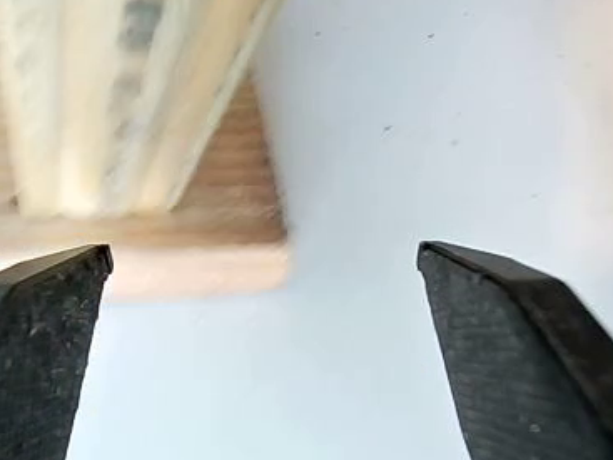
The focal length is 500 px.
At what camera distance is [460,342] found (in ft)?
0.29

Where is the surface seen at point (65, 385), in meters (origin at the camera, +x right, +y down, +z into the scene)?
(-0.040, 0.026, 0.080)

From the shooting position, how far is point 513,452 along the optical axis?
0.238 ft

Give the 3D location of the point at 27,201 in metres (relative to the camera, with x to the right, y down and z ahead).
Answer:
(-0.076, -0.008, 0.129)

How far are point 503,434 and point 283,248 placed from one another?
3.34 inches

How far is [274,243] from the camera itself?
0.15 metres

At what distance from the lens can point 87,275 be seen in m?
0.09

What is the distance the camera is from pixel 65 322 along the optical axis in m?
0.08

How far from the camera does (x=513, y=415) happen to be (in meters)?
0.07

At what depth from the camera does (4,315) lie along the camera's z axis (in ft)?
0.20

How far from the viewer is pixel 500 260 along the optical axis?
0.09 m

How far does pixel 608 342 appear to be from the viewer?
0.07 metres

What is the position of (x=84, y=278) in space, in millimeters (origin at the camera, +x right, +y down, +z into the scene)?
(-40, 9, 88)

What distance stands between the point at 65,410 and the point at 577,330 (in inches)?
2.97
